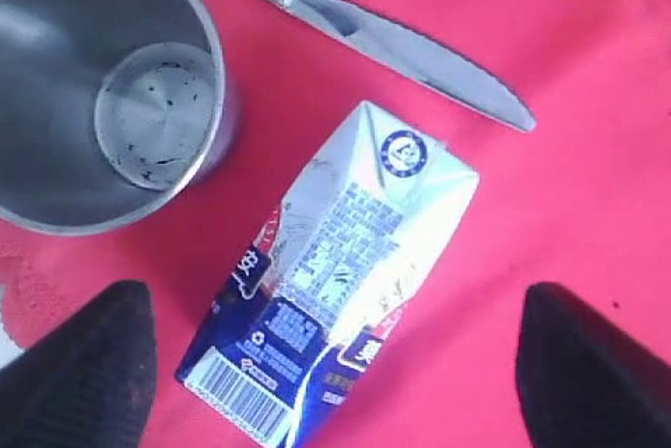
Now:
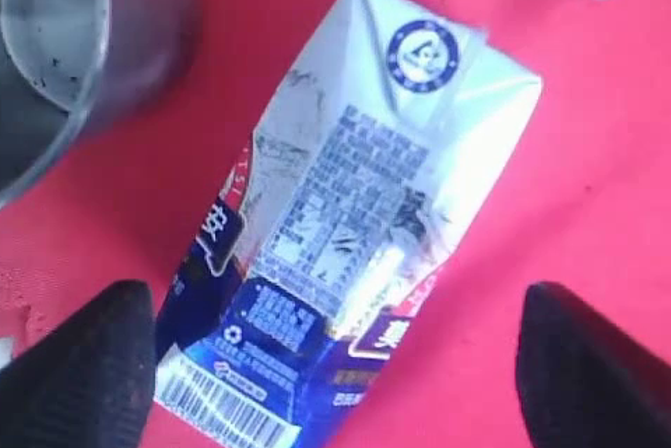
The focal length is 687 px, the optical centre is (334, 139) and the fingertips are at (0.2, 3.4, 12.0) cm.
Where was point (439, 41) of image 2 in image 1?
[415, 145]
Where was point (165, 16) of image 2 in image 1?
[233, 113]
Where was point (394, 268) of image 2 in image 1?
[375, 297]
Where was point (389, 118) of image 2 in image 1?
[379, 192]
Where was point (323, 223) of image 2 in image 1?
[329, 260]
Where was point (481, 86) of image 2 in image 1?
[440, 175]
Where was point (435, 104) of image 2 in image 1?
[410, 185]
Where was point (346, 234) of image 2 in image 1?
[344, 269]
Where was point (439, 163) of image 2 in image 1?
[409, 225]
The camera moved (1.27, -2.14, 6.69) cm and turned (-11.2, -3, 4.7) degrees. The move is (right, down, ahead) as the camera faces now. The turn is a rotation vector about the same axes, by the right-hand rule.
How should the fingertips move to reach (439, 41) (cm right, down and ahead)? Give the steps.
Same point in image 1: (415, 145)
Lens distortion: small
Corrected for the turn = (415, 145) rotated by (11.2, 3, -4.7) degrees = (448, 0)
Parallax in y = 0 - 41 = -41 px
Pixels from centre = 0 - 139 = -139 px
Depth = (focal length · move down - pixels from centre · move ahead) / parallax = (687 · (-2.14) - (-139) · 6.69) / (-41) = (-1470.18 - (-929.91)) / (-41) = -540.27 / (-41) = 13.2 cm
Right of the camera = (x - centre x) · depth / focal length = (439 - 334) · 13.2 / 687 = 2.0 cm
Down from the camera = (y - centre y) · depth / focal length = (41 - 139) · 13.2 / 687 = -1.9 cm
From the fingertips = (right, down, depth) - fingertips = (2.0, -1.9, 13.2) - (0.2, 3.4, 12.0) = (1.8, -5.3, 1.2) cm
Would the fingertips close on that exact spot? no
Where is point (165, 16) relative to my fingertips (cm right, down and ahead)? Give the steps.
Same point in image 1: (233, 113)
Lens distortion: small
Corrected for the turn = (233, 113) rotated by (11.2, 3, -4.7) degrees = (260, -16)
Parallax in x = 260 - 165 = 95 px
Pixels from centre = 260 - 334 = -74 px
Depth = (focal length · move right - pixels from centre · move ahead) / parallax = (687 · 1.27 - (-74) · 6.69) / 95 = (872.49 - (-495.06)) / 95 = 1367.55 / 95 = 14.4 cm
Right of the camera = (x - centre x) · depth / focal length = (165 - 334) · 14.4 / 687 = -3.5 cm
Down from the camera = (y - centre y) · depth / focal length = (16 - 139) · 14.4 / 687 = -2.6 cm
From the fingertips = (right, down, depth) - fingertips = (-3.5, -2.6, 14.4) - (0.2, 3.4, 12.0) = (-3.7, -6.0, 2.4) cm
Would the fingertips close on that exact spot? no
